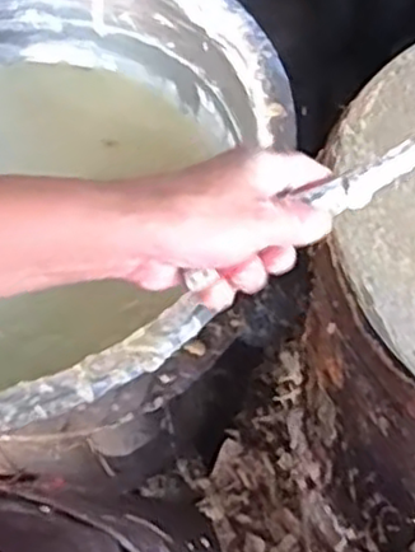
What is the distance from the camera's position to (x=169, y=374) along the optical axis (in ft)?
2.84

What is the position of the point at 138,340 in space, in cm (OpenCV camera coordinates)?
(-5.5, 5.0, 67.0)

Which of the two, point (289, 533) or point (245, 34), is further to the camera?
point (289, 533)

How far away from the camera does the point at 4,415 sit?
0.64 metres

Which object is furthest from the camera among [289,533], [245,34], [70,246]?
[289,533]

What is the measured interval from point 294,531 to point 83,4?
737mm

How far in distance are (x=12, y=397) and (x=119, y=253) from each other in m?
0.32

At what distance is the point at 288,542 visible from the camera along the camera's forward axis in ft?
3.72

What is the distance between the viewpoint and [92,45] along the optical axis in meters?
1.00

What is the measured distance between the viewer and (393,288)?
0.54 m

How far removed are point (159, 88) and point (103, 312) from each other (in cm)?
29.4

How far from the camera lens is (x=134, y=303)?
35.05 inches

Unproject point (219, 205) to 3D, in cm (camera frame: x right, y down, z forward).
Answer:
(0.5, -3.1, 36.1)

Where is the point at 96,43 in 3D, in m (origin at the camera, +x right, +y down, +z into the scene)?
(-0.137, -0.285, 1.000)

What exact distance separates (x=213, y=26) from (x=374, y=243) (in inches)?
16.65

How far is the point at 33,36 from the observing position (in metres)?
1.01

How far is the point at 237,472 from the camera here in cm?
119.4

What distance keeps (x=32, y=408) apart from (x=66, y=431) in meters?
0.20

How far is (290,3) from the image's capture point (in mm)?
1305

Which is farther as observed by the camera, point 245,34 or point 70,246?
point 245,34

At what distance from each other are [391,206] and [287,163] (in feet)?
0.56

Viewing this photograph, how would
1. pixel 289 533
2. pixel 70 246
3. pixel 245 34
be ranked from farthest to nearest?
1. pixel 289 533
2. pixel 245 34
3. pixel 70 246
